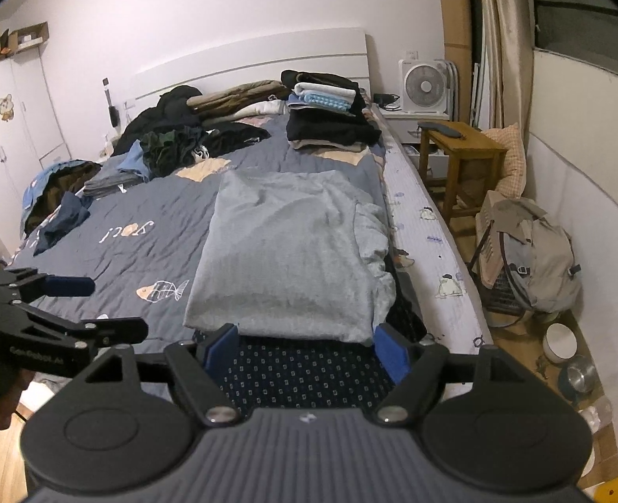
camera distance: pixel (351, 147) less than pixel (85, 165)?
Yep.
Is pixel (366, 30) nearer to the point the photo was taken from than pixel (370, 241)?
Nope.
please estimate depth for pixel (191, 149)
107.5 centimeters.
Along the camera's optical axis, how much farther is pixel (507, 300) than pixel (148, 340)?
39.1 centimeters.
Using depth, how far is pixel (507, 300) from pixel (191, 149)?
131.8 centimeters.
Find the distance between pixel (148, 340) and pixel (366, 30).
187.0 centimeters.
